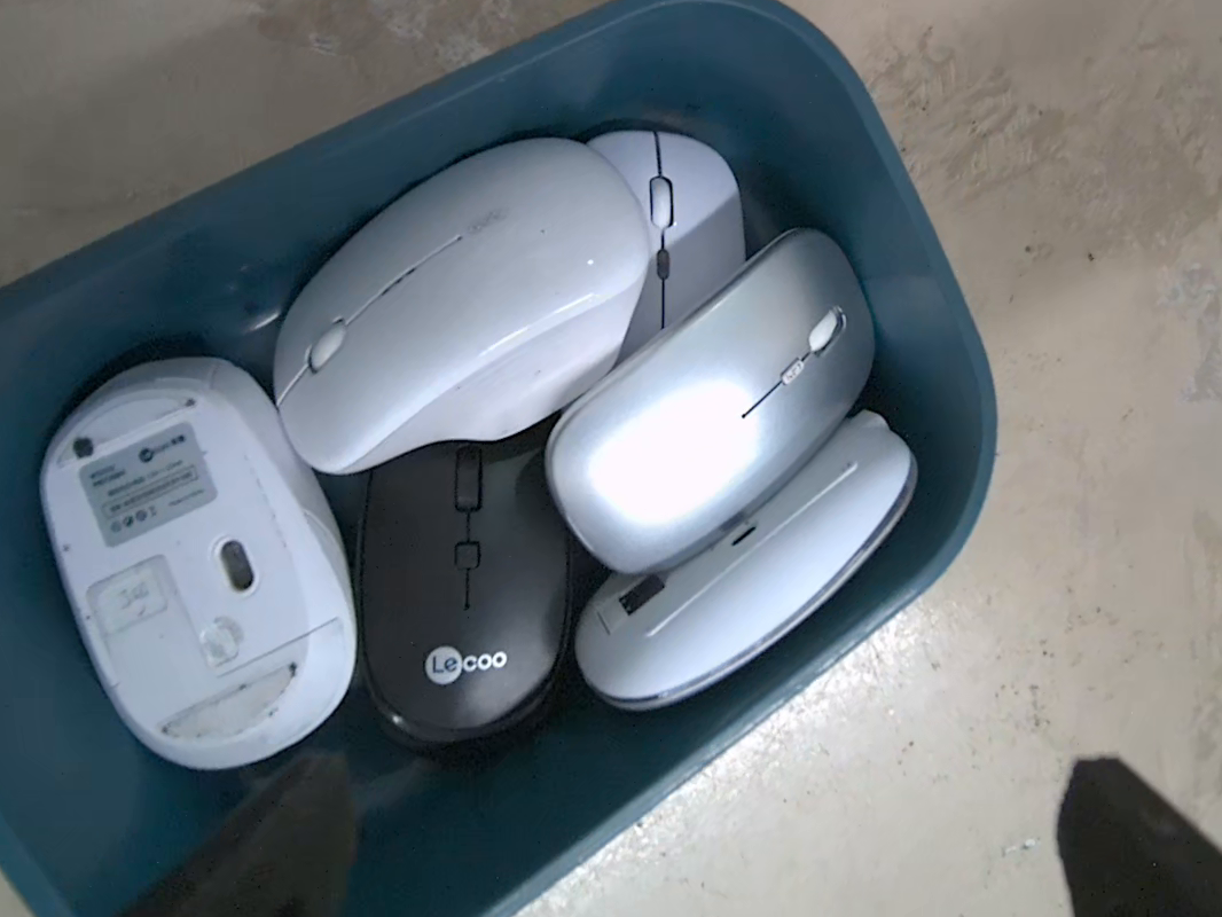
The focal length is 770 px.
**Question:** How long is the silver-grey mouse at (710, 417) in reality, in cm? A rough figure will do.
**Answer:** About 11 cm, I think.

**Question:** What gripper opening do I need for the silver-grey mouse at (710, 417), in cm? A rough figure will do.
**Answer:** That'd be about 5 cm.

**Question:** please estimate depth for the silver-grey mouse at (710, 417)
I need it in cm. A rough figure will do.
**Answer:** That's 22 cm.

**Question:** length the white mouse at (457, 322) please
I need it in cm. A rough figure will do.
**Answer:** Somewhere around 10 cm.

**Question:** The white mouse at (457, 322) width, in cm? A rough figure will do.
**Answer:** 6 cm or so.

**Question:** Checking: how far is the silver-grey mouse at (710, 417) from the black mouse at (472, 570), in cm? A rough figure will do.
**Answer:** It's about 7 cm.

